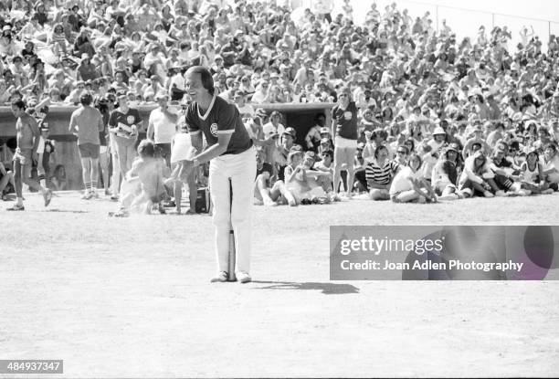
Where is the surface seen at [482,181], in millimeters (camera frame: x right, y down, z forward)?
(3561, -144, 19875)

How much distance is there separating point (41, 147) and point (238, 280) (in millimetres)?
12178

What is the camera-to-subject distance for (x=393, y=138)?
931 inches

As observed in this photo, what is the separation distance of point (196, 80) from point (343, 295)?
2133 millimetres

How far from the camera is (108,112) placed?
20391 mm

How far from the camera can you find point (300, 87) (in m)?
26.2

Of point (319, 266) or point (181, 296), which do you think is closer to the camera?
point (181, 296)

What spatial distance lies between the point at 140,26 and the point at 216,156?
55.8 feet

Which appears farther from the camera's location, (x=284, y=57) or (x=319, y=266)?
(x=284, y=57)

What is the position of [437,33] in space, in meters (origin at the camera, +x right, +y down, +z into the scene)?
(4.81, -4.76, 34.59)

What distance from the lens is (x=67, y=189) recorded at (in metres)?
22.6

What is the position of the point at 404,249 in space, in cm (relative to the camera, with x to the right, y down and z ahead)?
(117, 56, 1062)

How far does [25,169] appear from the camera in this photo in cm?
1730

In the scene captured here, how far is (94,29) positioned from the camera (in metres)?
25.0

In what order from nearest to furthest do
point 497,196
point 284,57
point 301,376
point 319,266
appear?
point 301,376 < point 319,266 < point 497,196 < point 284,57

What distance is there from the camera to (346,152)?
770 inches

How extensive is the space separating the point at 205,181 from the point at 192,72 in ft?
32.3

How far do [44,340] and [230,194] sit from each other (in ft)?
8.98

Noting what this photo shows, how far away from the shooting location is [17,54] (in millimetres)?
22438

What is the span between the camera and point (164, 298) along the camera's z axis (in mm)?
9094

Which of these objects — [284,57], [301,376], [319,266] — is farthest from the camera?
[284,57]

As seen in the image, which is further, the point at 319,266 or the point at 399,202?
the point at 399,202

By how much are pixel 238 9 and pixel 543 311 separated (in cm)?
2180
